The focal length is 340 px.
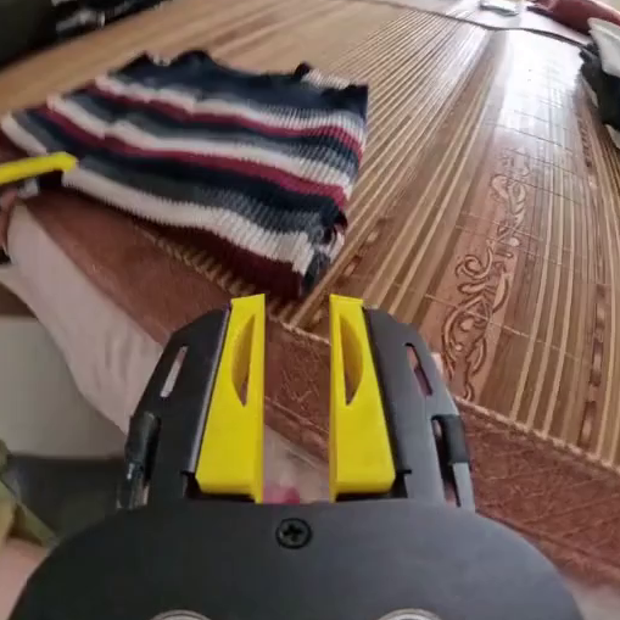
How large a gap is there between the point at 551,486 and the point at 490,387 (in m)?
0.10

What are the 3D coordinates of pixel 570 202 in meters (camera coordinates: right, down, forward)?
(0.350, -0.129, 0.370)

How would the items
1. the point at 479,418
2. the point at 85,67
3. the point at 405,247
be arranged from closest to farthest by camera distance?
the point at 479,418 → the point at 405,247 → the point at 85,67

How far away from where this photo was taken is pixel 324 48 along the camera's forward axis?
2.351 ft

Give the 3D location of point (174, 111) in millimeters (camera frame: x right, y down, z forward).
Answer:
(-235, -337, 504)

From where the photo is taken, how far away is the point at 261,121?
48.6 centimetres

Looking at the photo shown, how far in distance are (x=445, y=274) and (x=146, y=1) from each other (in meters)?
1.79

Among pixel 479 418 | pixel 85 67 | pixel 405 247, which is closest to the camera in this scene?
pixel 479 418

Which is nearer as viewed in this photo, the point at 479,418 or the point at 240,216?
the point at 479,418

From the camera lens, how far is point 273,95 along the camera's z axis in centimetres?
54.2

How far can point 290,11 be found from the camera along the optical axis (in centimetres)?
91.7

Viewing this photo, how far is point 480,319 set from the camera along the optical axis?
0.986 ft

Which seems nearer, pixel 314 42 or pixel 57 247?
pixel 57 247

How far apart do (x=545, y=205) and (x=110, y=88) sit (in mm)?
853

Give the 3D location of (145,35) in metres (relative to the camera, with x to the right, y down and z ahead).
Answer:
(-0.564, -0.913, 0.850)

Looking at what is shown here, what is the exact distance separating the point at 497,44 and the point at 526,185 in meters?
0.79

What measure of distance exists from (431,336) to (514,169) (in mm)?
309

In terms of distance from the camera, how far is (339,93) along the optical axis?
0.53m

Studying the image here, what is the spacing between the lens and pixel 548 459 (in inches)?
8.70

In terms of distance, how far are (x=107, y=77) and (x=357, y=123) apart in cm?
64.7

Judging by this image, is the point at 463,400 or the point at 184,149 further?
the point at 184,149

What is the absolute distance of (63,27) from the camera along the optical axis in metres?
1.04

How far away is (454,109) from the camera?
1.798 ft
